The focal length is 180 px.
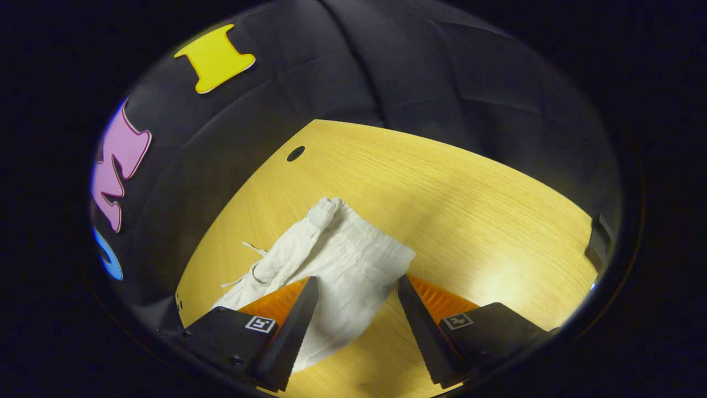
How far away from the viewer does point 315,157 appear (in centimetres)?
34.1

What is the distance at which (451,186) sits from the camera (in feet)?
0.569

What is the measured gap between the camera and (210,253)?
33.6 centimetres

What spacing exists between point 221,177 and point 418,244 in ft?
1.772

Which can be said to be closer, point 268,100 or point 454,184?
point 454,184

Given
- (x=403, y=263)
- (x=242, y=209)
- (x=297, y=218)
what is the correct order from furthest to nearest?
1. (x=242, y=209)
2. (x=297, y=218)
3. (x=403, y=263)

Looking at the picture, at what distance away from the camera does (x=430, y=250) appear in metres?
0.147

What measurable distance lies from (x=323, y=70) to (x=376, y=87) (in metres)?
0.169

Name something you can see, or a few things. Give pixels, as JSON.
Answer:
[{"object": "gathered waist", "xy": [358, 243]}]

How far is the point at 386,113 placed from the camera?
17.95 inches

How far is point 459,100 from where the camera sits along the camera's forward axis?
284mm

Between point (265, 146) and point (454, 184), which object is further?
point (265, 146)

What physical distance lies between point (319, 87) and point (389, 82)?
20.6 centimetres

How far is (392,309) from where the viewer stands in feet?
0.411

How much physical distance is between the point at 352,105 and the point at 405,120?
17.5 centimetres

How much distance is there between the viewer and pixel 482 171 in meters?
0.163

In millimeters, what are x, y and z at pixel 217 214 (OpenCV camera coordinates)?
(-438, 41, 442)

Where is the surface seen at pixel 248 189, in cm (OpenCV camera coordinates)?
(-29.3, -4.4, 42.3)
